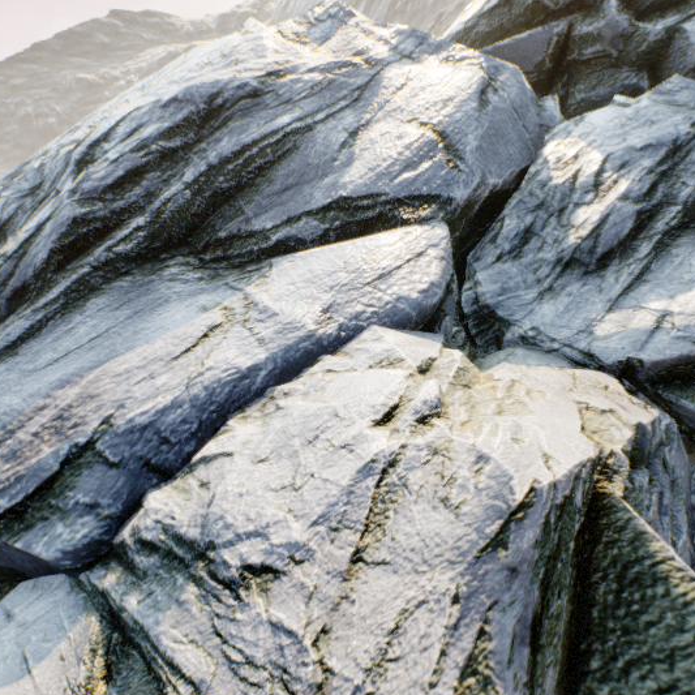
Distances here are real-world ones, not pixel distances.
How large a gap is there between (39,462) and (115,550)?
5.20ft

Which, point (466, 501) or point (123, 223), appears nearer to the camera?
point (466, 501)

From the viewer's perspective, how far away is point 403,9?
65.4 m

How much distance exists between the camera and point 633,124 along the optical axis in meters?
7.75

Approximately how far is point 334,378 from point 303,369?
892mm

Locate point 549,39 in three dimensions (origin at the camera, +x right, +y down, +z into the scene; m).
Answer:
(5.74, -8.75, 11.37)

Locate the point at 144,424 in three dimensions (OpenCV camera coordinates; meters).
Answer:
(-2.62, 0.98, 5.51)

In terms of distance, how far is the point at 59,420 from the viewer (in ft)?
19.4

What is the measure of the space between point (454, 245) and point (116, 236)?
698cm

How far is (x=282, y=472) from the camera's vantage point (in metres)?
3.77

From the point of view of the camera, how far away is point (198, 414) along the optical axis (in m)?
5.39

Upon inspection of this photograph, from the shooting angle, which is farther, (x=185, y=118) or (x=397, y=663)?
(x=185, y=118)

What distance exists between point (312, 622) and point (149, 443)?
3.51 metres

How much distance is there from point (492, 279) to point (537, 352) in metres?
1.97

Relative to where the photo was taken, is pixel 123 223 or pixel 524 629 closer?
pixel 524 629

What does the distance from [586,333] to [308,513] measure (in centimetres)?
509

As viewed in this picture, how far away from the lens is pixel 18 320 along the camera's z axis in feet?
28.7

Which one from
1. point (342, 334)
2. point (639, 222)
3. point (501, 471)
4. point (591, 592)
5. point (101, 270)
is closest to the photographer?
point (501, 471)

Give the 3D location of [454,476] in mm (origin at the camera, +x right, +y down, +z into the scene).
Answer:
(748, 891, 2919)

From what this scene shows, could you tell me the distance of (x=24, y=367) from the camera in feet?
25.7

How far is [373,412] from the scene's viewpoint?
12.1 ft

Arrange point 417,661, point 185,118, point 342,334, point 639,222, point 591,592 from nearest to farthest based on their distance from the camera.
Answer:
point 417,661
point 591,592
point 342,334
point 639,222
point 185,118

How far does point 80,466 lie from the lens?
5.40 m
